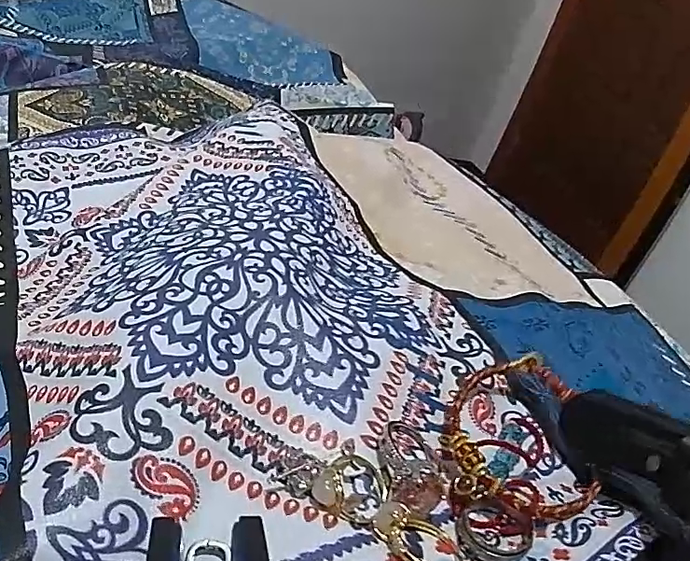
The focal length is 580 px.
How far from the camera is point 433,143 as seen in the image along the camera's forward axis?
2.245 metres

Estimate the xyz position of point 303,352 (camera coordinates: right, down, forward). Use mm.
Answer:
(-12, 21, 168)

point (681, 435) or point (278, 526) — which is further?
point (681, 435)

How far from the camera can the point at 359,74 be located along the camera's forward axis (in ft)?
6.090

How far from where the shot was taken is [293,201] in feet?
0.756

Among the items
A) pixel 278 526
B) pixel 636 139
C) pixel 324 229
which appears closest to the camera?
pixel 278 526

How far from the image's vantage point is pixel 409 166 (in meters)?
0.413

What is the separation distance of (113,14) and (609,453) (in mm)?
797

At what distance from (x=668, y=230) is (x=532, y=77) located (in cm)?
113.7

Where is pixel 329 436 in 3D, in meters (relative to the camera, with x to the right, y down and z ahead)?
(-0.004, 0.042, 0.151)

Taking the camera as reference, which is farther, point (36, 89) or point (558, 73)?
point (558, 73)

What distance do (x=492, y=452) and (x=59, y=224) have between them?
0.672 feet

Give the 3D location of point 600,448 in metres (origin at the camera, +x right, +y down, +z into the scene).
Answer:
(0.085, 0.049, 0.168)

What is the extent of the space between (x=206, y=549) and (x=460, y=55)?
215.1 cm

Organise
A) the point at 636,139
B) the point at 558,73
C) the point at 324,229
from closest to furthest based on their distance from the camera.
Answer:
1. the point at 324,229
2. the point at 636,139
3. the point at 558,73

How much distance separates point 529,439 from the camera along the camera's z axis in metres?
0.181

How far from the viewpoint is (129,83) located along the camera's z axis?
43.8 centimetres

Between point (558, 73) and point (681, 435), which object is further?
point (558, 73)

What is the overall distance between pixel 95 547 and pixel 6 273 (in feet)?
0.496

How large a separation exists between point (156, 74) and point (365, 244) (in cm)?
32.8

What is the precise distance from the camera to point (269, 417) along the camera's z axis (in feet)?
0.487

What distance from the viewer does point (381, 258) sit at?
0.846ft

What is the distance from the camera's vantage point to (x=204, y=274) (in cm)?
17.6
